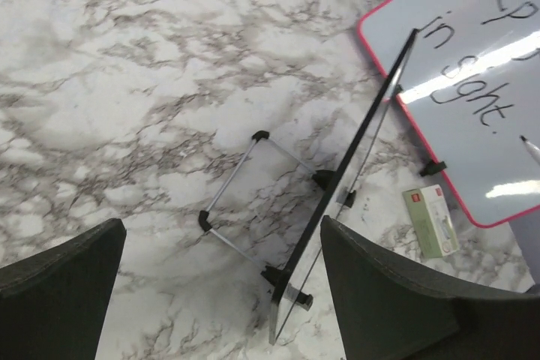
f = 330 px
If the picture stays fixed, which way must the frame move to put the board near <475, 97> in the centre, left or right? right
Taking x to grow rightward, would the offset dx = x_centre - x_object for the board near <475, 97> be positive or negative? negative
